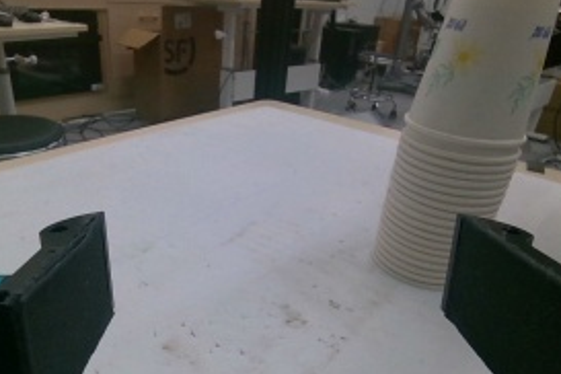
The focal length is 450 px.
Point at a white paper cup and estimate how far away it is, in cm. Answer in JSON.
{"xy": [473, 99], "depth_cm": 24.9}
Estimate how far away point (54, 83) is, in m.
2.52
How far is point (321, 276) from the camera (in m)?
0.31
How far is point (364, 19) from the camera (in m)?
3.87
